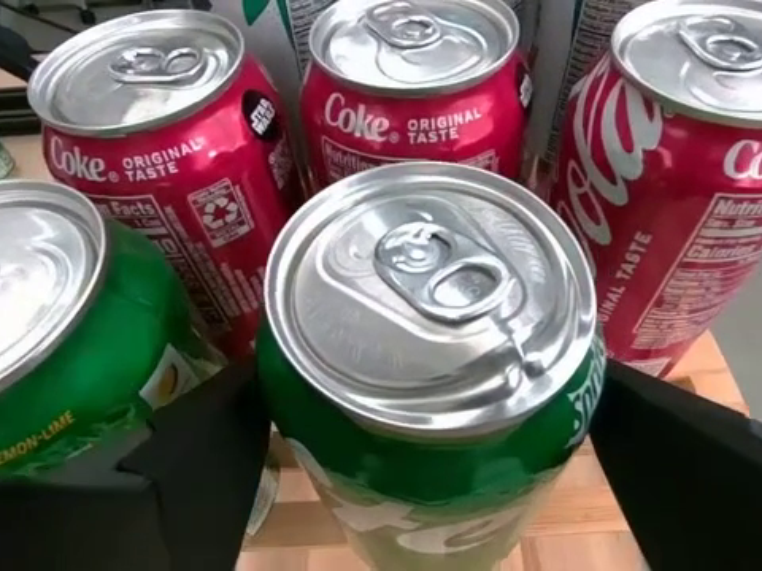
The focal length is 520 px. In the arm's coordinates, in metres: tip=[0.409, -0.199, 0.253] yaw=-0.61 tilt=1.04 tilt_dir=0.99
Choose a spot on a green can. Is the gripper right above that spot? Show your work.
Green can: pixel (427, 365)
Spot straight below the gripper: (441, 373)
Gap right in the image ≈ -0.004 m
Gap up in the image ≈ -0.016 m
Image right, in the arm's axes = (cos(yaw), sin(yaw)) = (cos(-0.61), sin(-0.61)) = (0.820, -0.573)
Image up, in the arm's axes = (-sin(yaw), cos(yaw)) = (0.573, 0.820)
Move = gap right * image right + gap up * image up = -0.004 * (0.820, -0.573) + (-0.016) * (0.573, 0.820) = (-0.012, -0.011) m
Goal = tip + move = (0.409, -0.199) + (-0.012, -0.011) = (0.397, -0.210) m
Length of the move = sqrt((-0.012)^2 + (-0.011)^2) = 0.016 m
Lined up (within 0.02 m)? 0.016 < 0.02, so yes
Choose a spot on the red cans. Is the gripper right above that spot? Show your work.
Red cans: pixel (159, 159)
Spot straight below the gripper: (441, 373)
Gap right in the image ≈ -0.065 m
Gap up in the image ≈ 0.045 m
Image right, in the arm's axes = (cos(yaw), sin(yaw)) = (cos(-0.61), sin(-0.61)) = (0.820, -0.573)
Image up, in the arm's axes = (-sin(yaw), cos(yaw)) = (0.573, 0.820)
Move = gap right * image right + gap up * image up = -0.065 * (0.820, -0.573) + 0.045 * (0.573, 0.820) = (-0.028, 0.074) m
Goal = tip + move = (0.409, -0.199) + (-0.028, 0.074) = (0.381, -0.125) m
Length of the move = sqrt((-0.028)^2 + 0.074^2) = 0.079 m
Lined up (within 0.02 m)? 0.079 >= 0.02, so no
